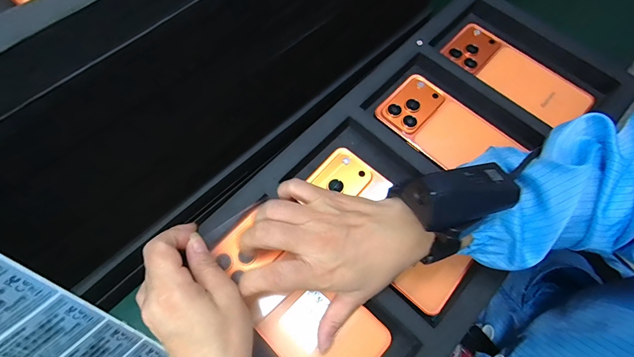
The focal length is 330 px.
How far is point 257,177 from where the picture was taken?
32.0 centimetres

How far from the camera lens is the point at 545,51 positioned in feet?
1.26

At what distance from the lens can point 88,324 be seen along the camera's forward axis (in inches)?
7.67

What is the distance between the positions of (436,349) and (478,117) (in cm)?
23.1

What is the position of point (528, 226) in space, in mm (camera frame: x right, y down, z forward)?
(150, 34, 234)

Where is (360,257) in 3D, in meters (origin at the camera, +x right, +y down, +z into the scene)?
(0.032, 0.058, 0.241)

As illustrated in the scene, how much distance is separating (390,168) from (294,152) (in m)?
0.10

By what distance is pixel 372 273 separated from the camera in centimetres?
24.3

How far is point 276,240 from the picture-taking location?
9.28 inches

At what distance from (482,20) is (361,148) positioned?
24.1 centimetres

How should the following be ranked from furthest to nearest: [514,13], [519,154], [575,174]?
1. [514,13]
2. [519,154]
3. [575,174]

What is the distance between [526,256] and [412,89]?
202 millimetres

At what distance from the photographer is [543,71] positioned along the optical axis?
1.204 ft

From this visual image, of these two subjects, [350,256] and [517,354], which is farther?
[517,354]

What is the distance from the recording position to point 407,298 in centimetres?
28.2

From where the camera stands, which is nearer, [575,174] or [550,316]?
[575,174]

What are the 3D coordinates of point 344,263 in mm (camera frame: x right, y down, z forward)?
(20, 62, 239)

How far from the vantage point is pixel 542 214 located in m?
0.23

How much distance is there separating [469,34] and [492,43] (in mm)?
29

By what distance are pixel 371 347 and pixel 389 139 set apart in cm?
19.0

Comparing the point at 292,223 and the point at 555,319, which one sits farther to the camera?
the point at 555,319

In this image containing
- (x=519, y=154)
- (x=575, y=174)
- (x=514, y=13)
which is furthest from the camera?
(x=514, y=13)

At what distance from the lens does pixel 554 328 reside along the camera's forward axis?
0.27 meters
